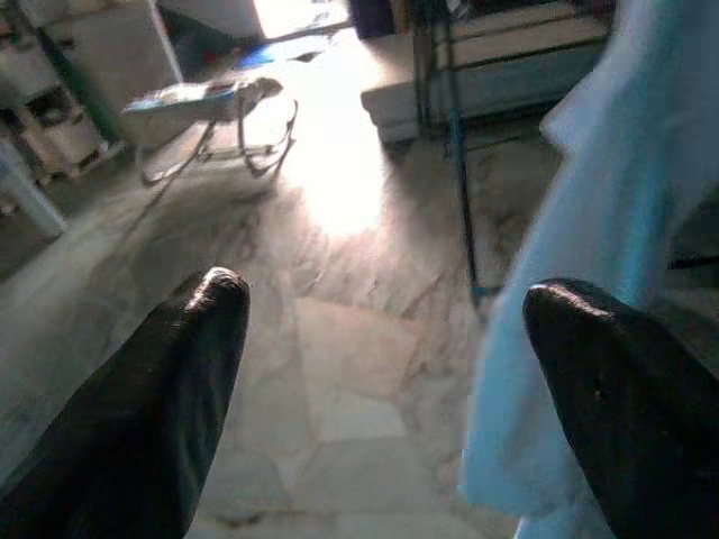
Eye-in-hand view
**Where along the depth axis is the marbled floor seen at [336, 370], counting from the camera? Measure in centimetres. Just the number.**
91.8

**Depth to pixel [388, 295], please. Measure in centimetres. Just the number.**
104.3

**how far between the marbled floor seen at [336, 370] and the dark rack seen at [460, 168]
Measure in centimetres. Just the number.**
45.8

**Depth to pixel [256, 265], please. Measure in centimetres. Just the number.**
121.8

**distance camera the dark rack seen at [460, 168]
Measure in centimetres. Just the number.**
84.5

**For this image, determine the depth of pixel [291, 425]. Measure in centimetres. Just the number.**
84.9

